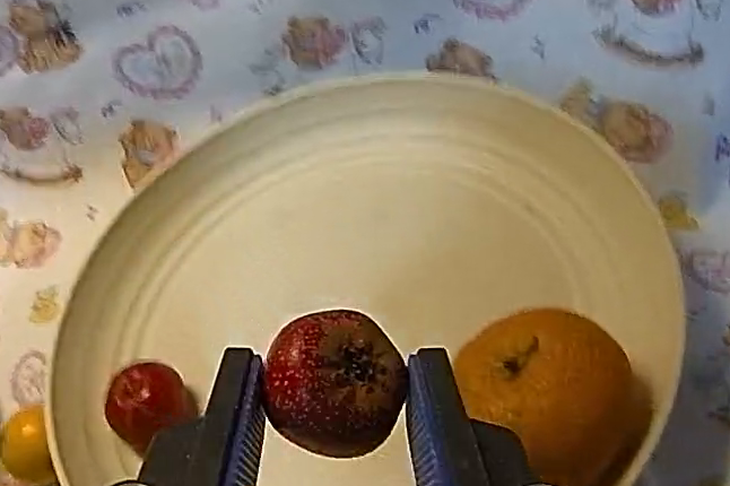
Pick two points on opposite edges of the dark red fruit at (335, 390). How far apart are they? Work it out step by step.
Actual size ≈ 2.5 cm
Opposite edges: (335, 310), (335, 456)
Size in the image = 456 - 310 = 146 px
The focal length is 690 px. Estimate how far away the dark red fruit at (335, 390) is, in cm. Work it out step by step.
Distance from the camera = focal length · actual size / size in the image = 690 · 2.5 / 146 = 11.8 cm
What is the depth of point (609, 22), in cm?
23.6
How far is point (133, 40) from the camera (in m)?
0.255
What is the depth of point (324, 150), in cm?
26.2
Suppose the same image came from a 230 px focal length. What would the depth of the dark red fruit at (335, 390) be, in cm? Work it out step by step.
Distance from the camera = focal length · actual size / size in the image = 230 · 2.5 / 146 = 3.9 cm
